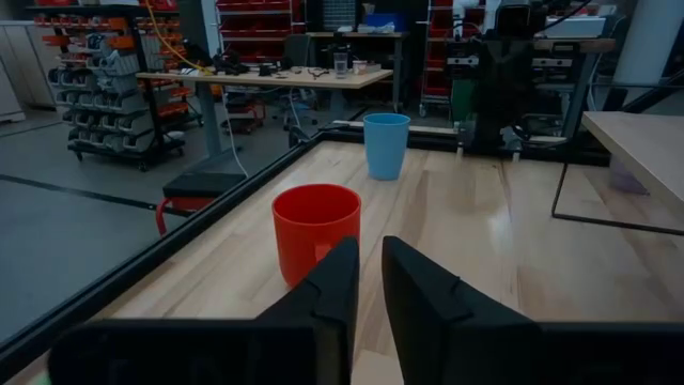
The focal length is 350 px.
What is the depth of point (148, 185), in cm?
258.2
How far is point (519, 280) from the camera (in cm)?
36.7
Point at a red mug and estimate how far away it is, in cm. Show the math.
Position in the image: (315, 232)
Endpoints: (275, 239), (359, 228)
Apparent size = sqrt((359 - 275)^2 + (239 - 228)^2) = 85 px
True size: about 7.9 cm
Distance from the camera = focal length * true size / apparent size = 350 * 7.9 / 85 = 32.5 cm
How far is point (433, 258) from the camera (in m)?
0.403
